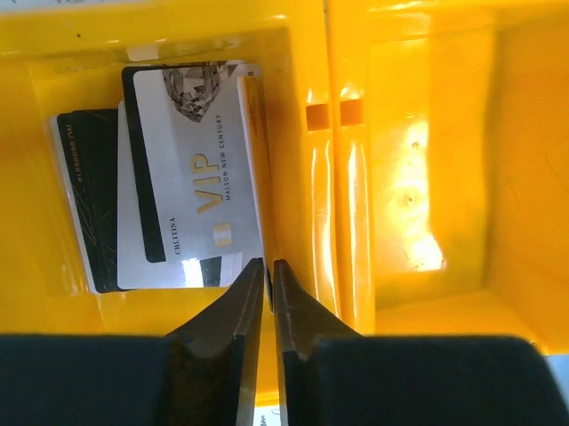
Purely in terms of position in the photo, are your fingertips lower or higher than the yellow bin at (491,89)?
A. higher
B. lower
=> B
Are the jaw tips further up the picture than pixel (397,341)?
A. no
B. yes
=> B
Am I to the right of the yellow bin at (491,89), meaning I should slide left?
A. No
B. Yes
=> A
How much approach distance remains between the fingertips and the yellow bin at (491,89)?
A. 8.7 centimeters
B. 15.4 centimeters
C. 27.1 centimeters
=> A
